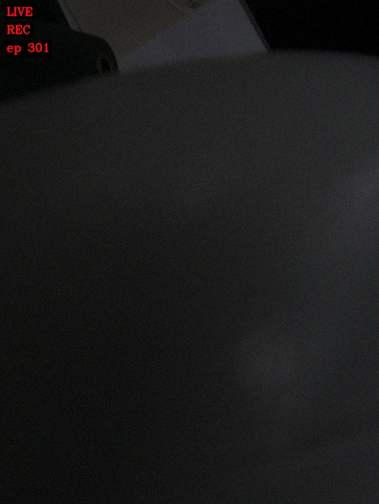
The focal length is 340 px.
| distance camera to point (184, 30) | 38.5 cm. |
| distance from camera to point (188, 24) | 38.9 cm. |
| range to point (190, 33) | 39.2 cm. |
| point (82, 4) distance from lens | 28.1 cm. |
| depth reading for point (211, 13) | 41.2 cm. |
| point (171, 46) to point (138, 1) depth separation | 12.8 cm. |
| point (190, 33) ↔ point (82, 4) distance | 15.4 cm. |
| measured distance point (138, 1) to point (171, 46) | 13.6 cm. |
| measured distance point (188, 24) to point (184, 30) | 1.3 cm. |
